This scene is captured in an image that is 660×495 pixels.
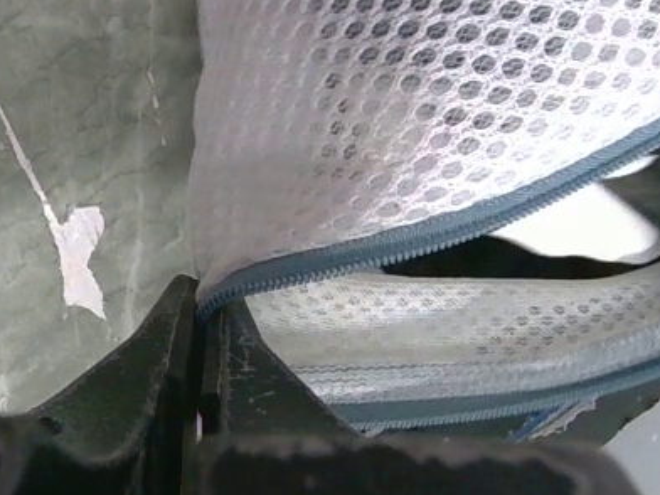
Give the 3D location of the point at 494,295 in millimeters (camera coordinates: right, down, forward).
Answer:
(37, 11, 175)

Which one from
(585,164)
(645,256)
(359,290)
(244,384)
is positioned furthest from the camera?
(645,256)

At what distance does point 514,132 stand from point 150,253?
11.8cm

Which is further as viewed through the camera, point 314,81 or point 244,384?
point 314,81

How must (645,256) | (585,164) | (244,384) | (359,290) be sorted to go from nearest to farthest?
(244,384) < (585,164) < (359,290) < (645,256)

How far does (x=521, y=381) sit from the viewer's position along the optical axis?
16.7cm

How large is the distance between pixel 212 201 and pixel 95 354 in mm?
98

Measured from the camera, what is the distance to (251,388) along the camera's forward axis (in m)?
0.088

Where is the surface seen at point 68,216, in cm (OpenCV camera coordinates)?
(-6.6, -0.8, 17.7)

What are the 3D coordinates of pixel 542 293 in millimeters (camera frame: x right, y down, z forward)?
(48, 10, 175)

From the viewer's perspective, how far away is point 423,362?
161 mm

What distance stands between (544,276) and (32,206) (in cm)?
12.5

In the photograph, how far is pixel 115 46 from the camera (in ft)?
0.546

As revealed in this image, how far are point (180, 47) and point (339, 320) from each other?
7.9 centimetres

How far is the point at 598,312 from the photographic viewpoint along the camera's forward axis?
6.79 inches

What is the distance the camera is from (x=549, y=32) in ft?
0.345

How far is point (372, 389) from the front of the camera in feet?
0.511

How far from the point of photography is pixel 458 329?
0.548 ft

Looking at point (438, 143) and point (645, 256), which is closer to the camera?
point (438, 143)

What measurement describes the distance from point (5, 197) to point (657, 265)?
0.153m

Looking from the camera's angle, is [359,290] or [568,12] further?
[359,290]

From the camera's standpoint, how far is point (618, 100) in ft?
0.358
